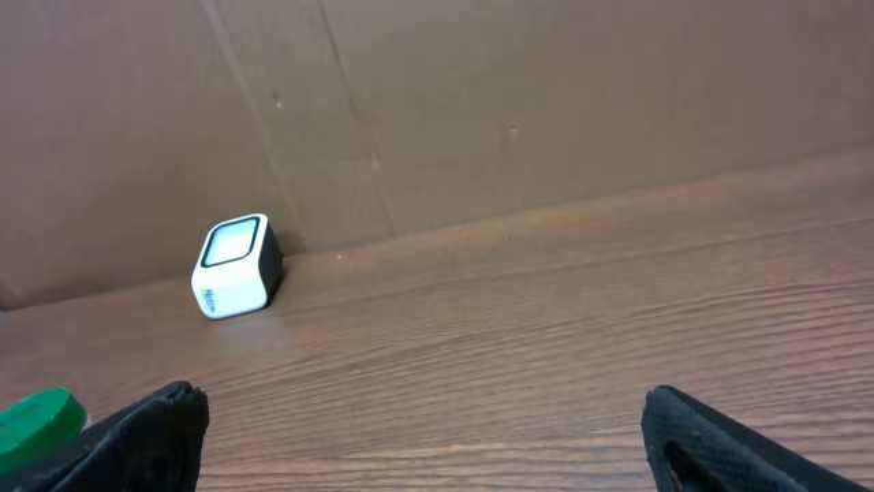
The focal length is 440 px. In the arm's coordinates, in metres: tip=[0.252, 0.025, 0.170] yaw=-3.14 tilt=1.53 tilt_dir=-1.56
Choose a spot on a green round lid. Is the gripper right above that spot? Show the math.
Green round lid: pixel (44, 421)
Where the gripper would land: below the picture
Gap right in the picture: about -0.311 m
Gap up in the picture: about 0.149 m
Picture right, in the arm's axes = (cos(yaw), sin(yaw)) = (cos(-3.14), sin(-3.14)) = (-1.000, -0.002)
Picture up, in the arm's axes = (-sin(yaw), cos(yaw)) = (0.002, -1.000)
Move = gap right * picture right + gap up * picture up = -0.311 * (-1.000, -0.002) + 0.149 * (0.002, -1.000) = (0.311, -0.148) m
New position = tip + move = (0.252, 0.025) + (0.311, -0.148) = (0.563, -0.123) m
Length of the move = sqrt(0.311^2 + (-0.148)^2) = 0.344 m
Lined up (within 0.02 m)? 0.344 >= 0.02, so no
